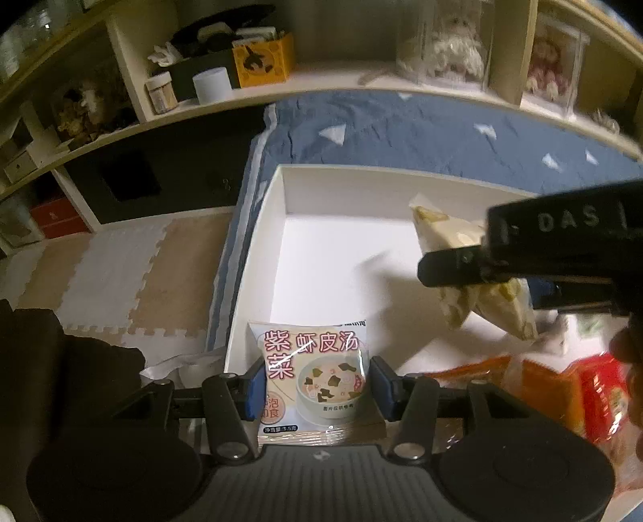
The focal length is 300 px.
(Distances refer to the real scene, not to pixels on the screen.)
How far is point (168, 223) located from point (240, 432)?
716mm

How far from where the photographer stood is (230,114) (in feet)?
1.52

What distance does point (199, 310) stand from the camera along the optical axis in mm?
515

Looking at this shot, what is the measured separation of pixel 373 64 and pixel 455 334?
0.61 meters

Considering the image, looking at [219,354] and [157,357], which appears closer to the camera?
[219,354]

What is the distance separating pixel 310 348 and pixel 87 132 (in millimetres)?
738

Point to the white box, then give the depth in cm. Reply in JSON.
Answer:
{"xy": [281, 225], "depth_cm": 23.1}

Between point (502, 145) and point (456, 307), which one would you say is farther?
point (502, 145)

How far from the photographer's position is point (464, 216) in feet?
0.76

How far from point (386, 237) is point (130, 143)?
0.60 m

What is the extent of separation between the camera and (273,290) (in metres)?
0.21

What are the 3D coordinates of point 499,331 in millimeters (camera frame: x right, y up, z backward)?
(133, -27, -192)

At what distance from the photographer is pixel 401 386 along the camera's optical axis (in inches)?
4.14

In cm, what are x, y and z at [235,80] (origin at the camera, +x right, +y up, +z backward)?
(-15.7, 39.7, -43.7)

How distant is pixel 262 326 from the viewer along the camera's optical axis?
0.500 ft

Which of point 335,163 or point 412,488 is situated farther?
point 335,163

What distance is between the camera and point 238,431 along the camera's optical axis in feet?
0.23

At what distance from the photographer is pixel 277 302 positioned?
20.7cm
